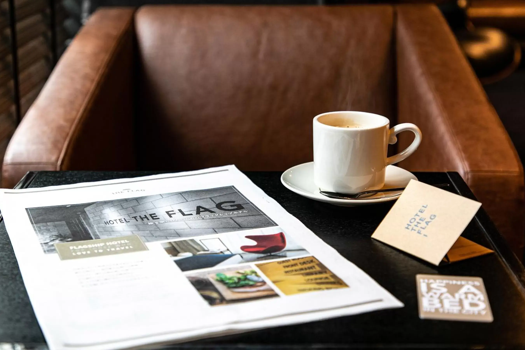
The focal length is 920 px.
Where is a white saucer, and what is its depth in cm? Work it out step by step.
Position in the image: (311, 191)
Edge pixels: (282, 183), (416, 178)
Apparent size = √((416 - 282)² + (183 - 178)²) = 134 px
Physical size ≈ 14.5 cm
Depth = focal length × physical size / apparent size = 920 × 14.5 / 134 = 99.6 cm
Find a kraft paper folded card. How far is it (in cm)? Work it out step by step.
Position in the image: (431, 224)
Edge pixels: (386, 215), (491, 251)
Apparent size = √((491 - 386)² + (251 - 215)²) = 111 px
Physical size ≈ 10.3 cm
Depth = focal length × physical size / apparent size = 920 × 10.3 / 111 = 85.4 cm
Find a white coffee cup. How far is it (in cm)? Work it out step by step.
Position in the image: (355, 149)
Edge pixels: (314, 162), (420, 131)
Apparent size = √((420 - 314)² + (162 - 131)²) = 110 px
Physical size ≈ 11.3 cm
Depth = focal length × physical size / apparent size = 920 × 11.3 / 110 = 94.5 cm
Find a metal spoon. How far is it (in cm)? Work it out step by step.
Position in the image: (369, 192)
Edge pixels: (321, 193), (448, 185)
Apparent size = √((448 - 321)² + (193 - 185)²) = 127 px
Physical size ≈ 13.1 cm
Depth = focal length × physical size / apparent size = 920 × 13.1 / 127 = 94.9 cm
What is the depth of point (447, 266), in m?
0.82
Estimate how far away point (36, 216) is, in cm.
90.6
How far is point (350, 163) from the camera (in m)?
0.94
